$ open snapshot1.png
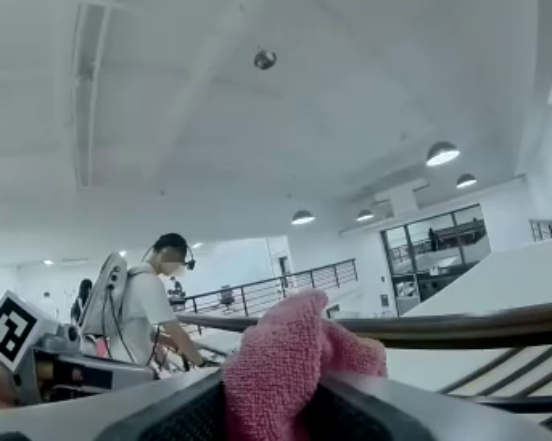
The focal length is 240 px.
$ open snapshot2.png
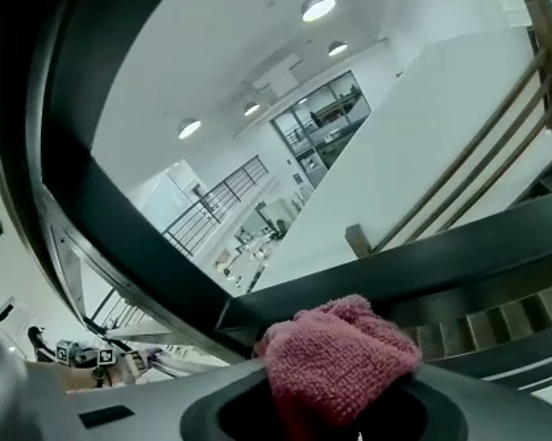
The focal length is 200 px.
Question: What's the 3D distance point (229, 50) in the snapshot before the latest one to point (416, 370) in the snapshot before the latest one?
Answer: 396 centimetres

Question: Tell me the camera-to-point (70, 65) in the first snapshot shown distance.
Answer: 189 centimetres

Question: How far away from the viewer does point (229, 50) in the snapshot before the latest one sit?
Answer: 263 centimetres

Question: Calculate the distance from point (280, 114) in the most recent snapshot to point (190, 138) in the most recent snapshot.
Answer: 371 centimetres

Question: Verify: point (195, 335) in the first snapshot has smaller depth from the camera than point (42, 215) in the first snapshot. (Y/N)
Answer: N

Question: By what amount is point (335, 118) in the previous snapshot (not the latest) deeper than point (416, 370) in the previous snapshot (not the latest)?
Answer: 250 centimetres

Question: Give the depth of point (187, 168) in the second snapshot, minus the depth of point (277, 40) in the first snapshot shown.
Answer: 322 centimetres

